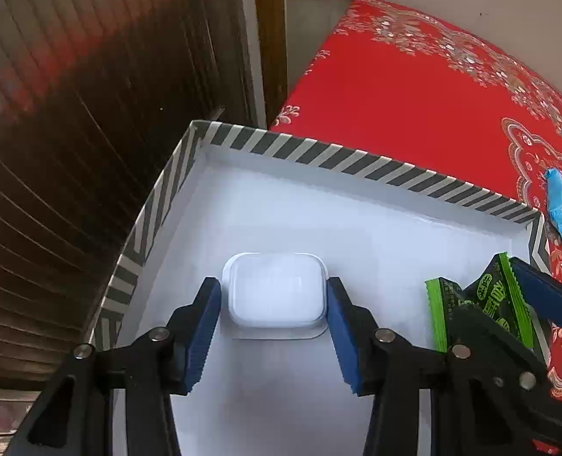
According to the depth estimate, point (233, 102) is 0.51 m from the camera.
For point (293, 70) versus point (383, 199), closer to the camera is point (383, 199).
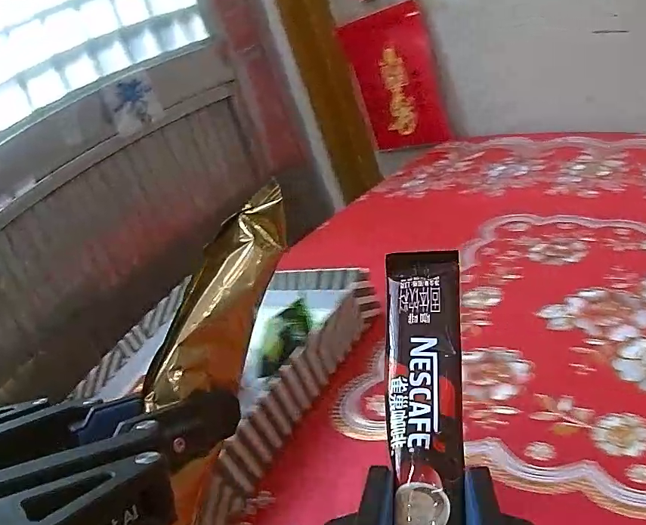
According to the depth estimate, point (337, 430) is 0.26 m from the camera.
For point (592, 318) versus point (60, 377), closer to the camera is point (592, 318).
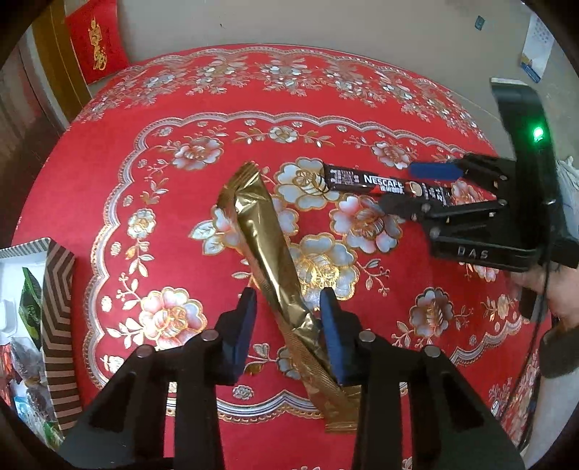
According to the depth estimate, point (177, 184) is 0.17 m from the camera.
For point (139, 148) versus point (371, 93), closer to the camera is point (139, 148).
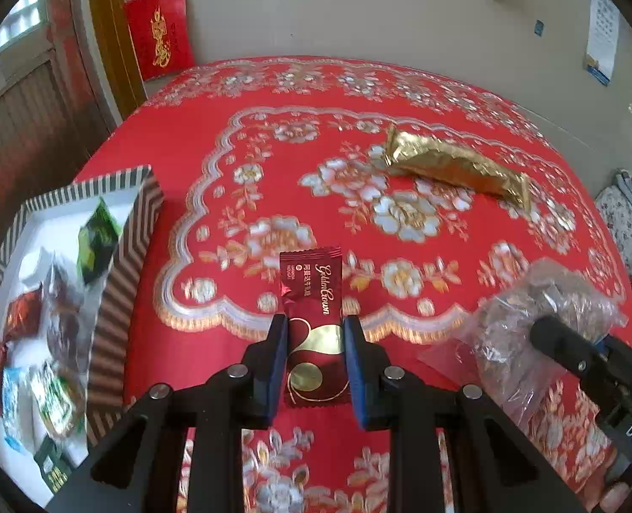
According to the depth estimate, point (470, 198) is 0.22 m from the camera.
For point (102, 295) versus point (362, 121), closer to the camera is point (102, 295).
